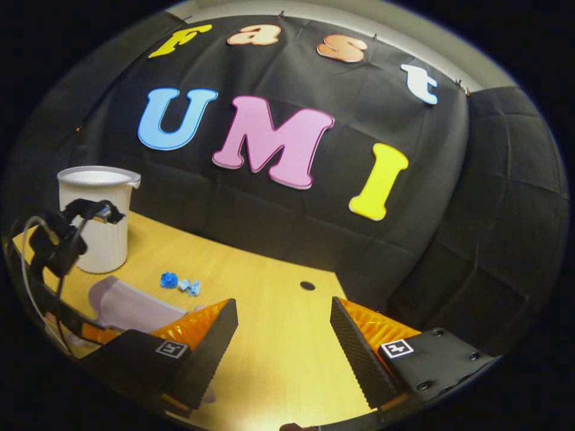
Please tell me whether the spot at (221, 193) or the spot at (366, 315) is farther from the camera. the spot at (221, 193)
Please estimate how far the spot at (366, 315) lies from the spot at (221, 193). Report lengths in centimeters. ~61.4cm
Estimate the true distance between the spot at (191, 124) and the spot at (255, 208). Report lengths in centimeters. ~42.8cm
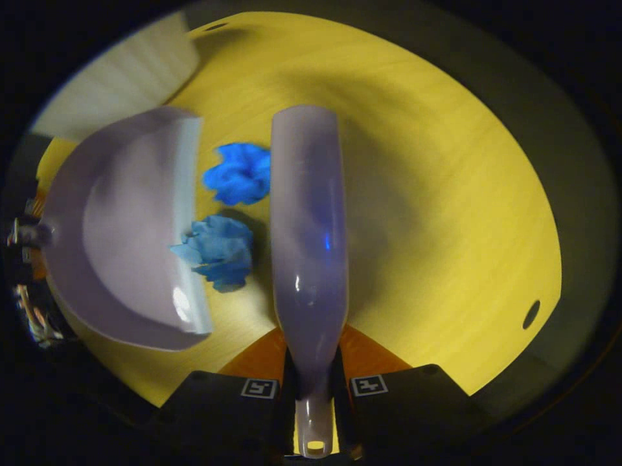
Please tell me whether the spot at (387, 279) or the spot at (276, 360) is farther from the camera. the spot at (387, 279)
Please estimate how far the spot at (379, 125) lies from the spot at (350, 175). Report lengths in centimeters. ~6.2cm
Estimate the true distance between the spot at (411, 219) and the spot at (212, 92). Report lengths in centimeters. ~23.3cm
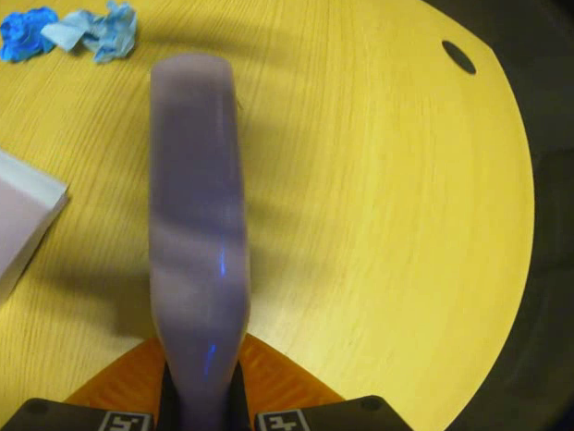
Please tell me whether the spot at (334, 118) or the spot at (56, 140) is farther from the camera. the spot at (334, 118)
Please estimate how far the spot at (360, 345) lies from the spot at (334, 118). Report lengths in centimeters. ~15.4cm
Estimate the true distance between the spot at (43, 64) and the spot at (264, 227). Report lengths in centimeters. ~18.5cm
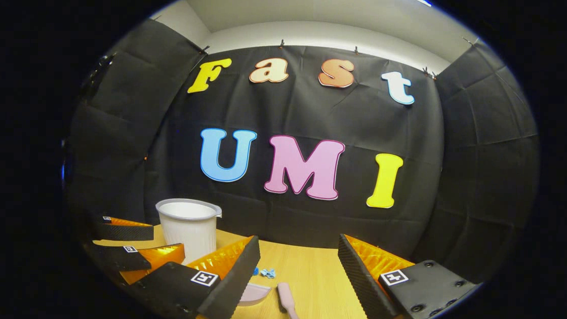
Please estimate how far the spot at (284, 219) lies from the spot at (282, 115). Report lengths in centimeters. ~58.3cm
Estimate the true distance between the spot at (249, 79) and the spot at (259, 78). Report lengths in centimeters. ~6.1cm
